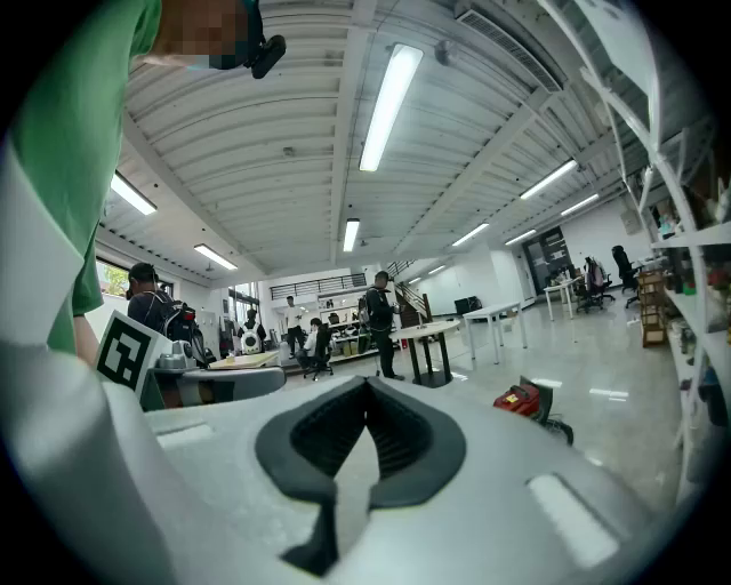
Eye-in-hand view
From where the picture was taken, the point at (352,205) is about 2.71 metres away.
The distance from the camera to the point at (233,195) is 1.80 metres.
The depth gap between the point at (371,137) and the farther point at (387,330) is 1.12 metres.
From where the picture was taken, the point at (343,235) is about 3.59 metres away.
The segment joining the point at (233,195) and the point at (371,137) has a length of 1.92 metres.
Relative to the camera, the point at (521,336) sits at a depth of 2.72 metres.
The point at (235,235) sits 2.64 metres from the camera.
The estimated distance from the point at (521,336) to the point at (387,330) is 2.84 metres.
